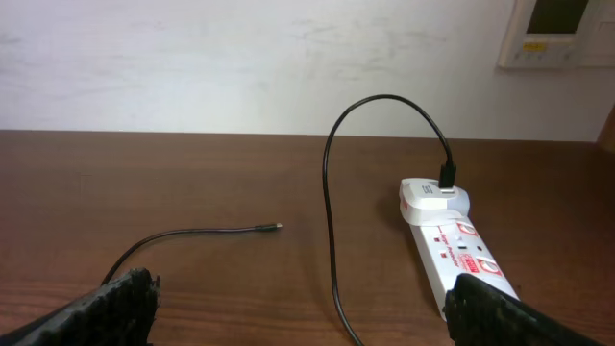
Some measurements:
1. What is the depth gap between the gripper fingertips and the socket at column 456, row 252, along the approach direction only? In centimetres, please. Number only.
17.6
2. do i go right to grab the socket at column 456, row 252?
yes
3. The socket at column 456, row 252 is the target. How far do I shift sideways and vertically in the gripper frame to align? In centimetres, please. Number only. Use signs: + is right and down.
14.9, 12.9
